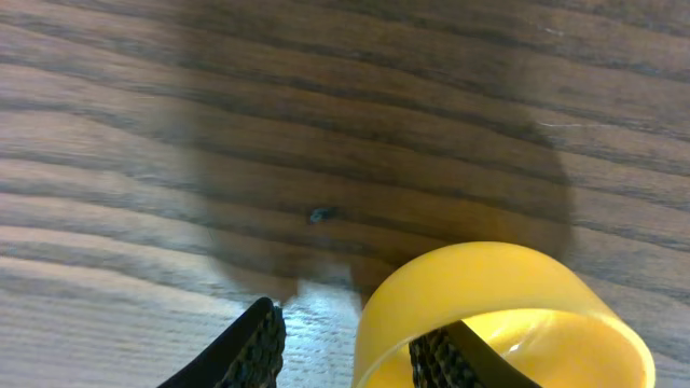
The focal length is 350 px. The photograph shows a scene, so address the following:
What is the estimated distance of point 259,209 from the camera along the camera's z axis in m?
0.10

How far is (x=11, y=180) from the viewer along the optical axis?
9.2 centimetres

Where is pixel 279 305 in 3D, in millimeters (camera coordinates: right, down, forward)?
(-20, 33, 104)

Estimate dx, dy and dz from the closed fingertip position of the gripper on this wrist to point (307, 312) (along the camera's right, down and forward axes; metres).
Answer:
(-0.011, 0.002, 0.010)

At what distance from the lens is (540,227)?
0.10 m

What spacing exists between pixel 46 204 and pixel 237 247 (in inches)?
2.06

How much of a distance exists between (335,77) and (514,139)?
0.05 metres

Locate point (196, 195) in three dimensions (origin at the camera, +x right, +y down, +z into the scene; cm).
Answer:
(-4.0, 0.0, 9.3)

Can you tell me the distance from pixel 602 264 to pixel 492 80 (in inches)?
2.53

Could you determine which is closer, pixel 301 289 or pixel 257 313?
pixel 257 313

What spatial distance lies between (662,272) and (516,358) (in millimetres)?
50

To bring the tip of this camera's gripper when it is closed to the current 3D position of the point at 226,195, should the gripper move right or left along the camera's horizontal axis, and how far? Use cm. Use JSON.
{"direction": "left", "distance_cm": 3.1}

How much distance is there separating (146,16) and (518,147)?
9.5 cm

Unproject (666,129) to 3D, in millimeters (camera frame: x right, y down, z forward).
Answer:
(82, -17, 89)

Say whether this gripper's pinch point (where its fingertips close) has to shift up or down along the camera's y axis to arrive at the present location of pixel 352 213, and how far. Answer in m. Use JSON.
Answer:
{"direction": "up", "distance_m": 0.028}

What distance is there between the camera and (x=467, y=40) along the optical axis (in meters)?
0.08

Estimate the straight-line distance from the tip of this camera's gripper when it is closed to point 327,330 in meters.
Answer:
0.01

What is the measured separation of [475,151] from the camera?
0.09 meters

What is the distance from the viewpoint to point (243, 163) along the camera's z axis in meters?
0.09

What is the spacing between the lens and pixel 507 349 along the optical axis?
10.5 cm

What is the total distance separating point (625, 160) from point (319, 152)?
0.08 metres

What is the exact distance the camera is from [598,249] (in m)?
0.10

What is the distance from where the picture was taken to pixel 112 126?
88 millimetres
